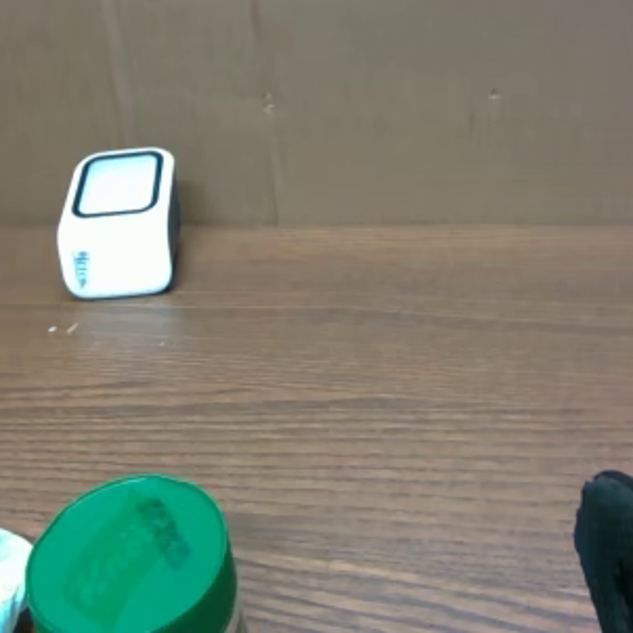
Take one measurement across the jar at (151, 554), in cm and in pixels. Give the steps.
Physical span: about 6.6 cm
Edges: (30, 554), (231, 554)
Apparent span = 231 - 30 = 201 px
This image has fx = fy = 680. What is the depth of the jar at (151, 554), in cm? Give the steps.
Distance = focal length * physical span / apparent span = 680 * 6.6 / 201 = 22.3 cm
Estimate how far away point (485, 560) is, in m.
0.295
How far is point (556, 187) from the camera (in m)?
0.576
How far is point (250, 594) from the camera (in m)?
0.293
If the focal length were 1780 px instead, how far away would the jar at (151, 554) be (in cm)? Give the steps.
Distance = focal length * physical span / apparent span = 1780 * 6.6 / 201 = 58.4 cm
